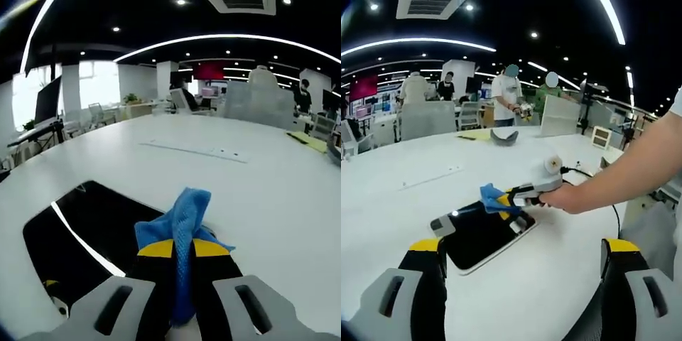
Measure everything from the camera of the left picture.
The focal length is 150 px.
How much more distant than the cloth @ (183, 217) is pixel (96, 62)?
The additional distance from the camera to pixel (96, 62), beyond the cloth @ (183, 217), is 3581 millimetres.
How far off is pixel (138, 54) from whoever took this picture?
Seen from the camera, pixel (138, 54) lies at a depth of 4144 millimetres.
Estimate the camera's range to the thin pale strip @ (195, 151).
The thin pale strip @ (195, 151) sits 341 millimetres from the camera.
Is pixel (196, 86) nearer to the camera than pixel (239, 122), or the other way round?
Of pixel (239, 122) and pixel (196, 86), the lower depth value goes to pixel (239, 122).
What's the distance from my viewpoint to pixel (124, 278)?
From the viewpoint of this photo, pixel (124, 278) is 56 millimetres away.
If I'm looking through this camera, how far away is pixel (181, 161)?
The camera depth at pixel (181, 161) is 299 millimetres.
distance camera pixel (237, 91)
The distance from the camera to pixel (237, 91) comes out to 791 millimetres.
